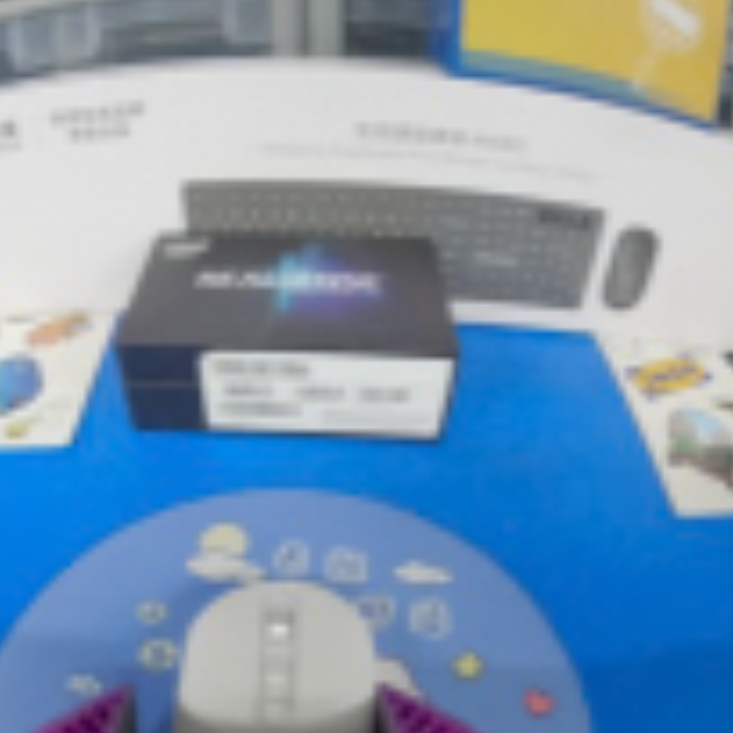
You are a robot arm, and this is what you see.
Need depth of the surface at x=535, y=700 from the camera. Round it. 19 cm
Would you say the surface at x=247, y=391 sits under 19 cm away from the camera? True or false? false
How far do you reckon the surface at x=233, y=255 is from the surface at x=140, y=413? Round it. 9 cm
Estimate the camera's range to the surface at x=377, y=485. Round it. 27 cm
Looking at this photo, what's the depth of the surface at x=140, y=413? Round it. 27 cm
